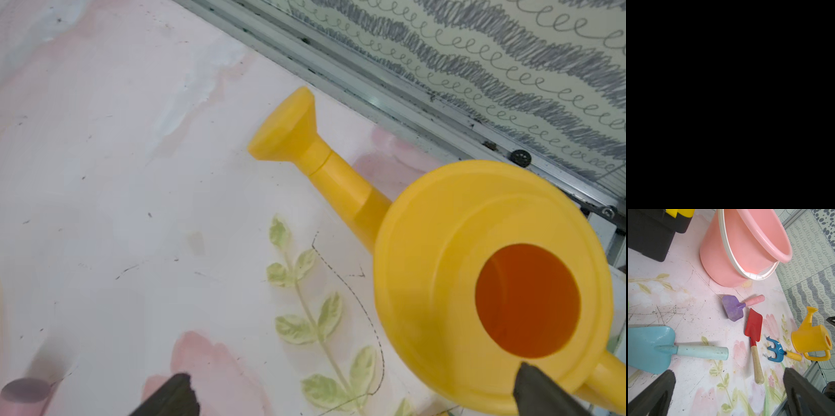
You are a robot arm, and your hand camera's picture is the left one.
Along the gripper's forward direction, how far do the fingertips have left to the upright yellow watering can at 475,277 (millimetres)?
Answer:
roughly 51 millimetres
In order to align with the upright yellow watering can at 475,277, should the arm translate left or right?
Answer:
right
